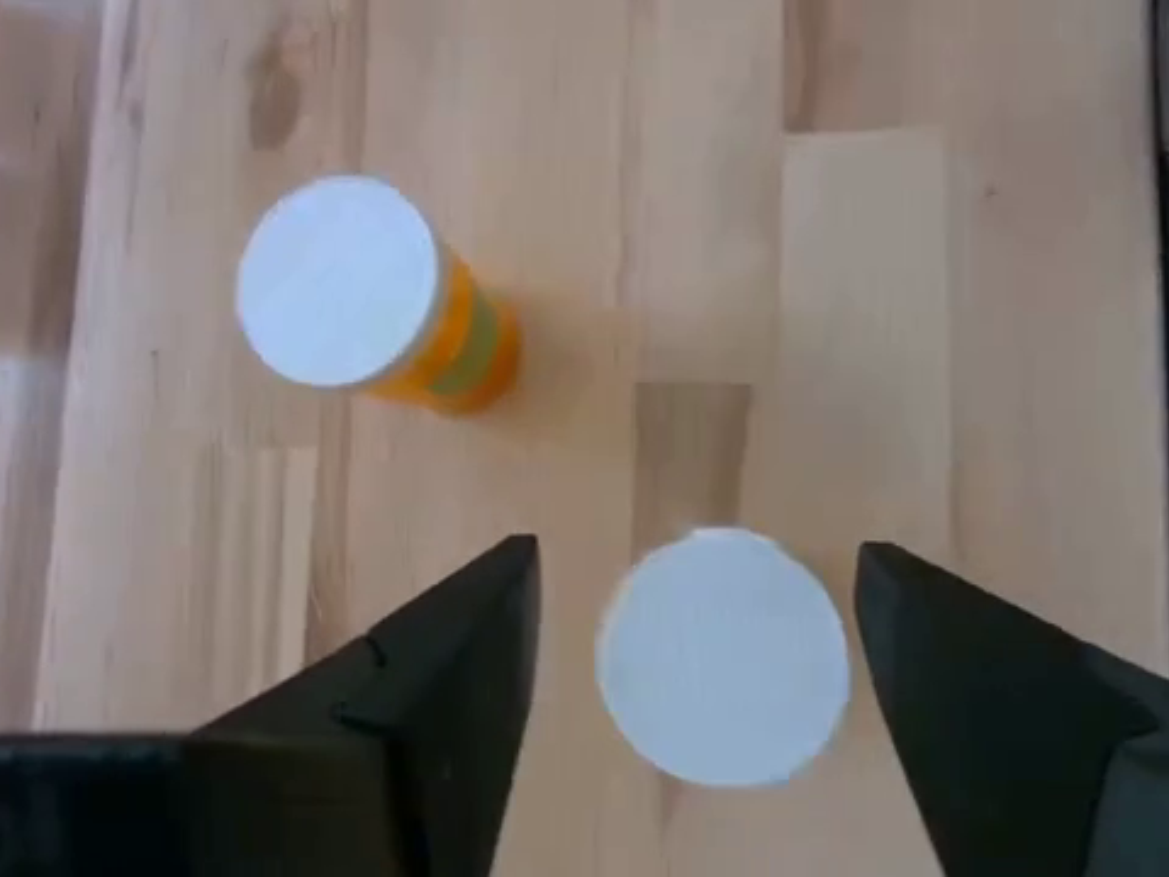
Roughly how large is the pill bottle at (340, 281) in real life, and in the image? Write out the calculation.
True span ~ 7.0 cm
Endpoints: (242, 262), (514, 316)
Span in pixels = sqrt((514 - 242)**2 + (316 - 262)**2) = 277 px
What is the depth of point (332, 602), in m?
0.225
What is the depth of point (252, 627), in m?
0.228
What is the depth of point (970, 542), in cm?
19.9
